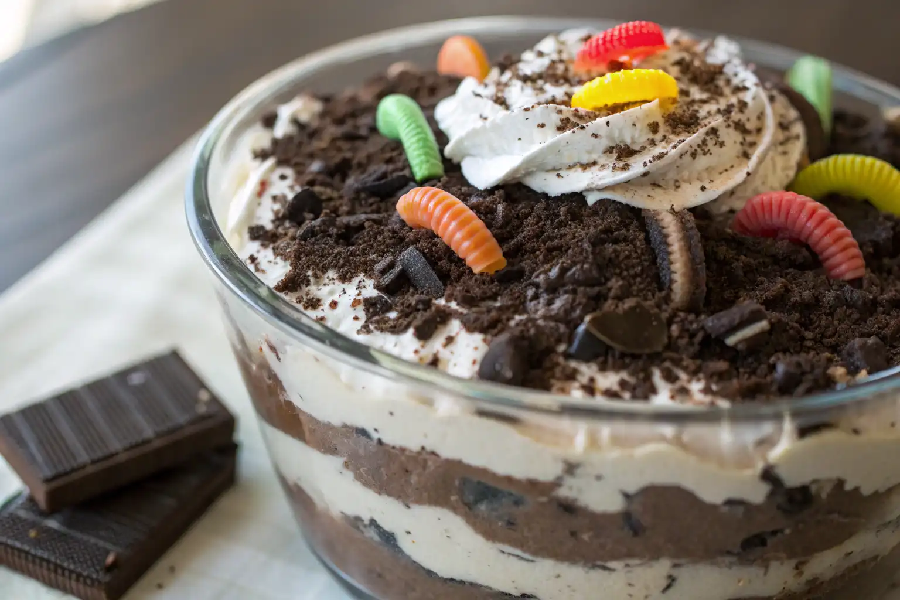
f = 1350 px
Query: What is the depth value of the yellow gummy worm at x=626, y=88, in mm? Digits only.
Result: 348
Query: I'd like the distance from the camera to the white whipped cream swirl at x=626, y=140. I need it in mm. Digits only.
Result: 346
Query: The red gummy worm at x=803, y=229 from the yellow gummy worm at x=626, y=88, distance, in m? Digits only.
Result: 0.058
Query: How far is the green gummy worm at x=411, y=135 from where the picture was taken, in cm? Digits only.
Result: 36.0
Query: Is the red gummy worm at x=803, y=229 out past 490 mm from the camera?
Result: no
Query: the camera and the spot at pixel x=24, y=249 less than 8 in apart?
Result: no
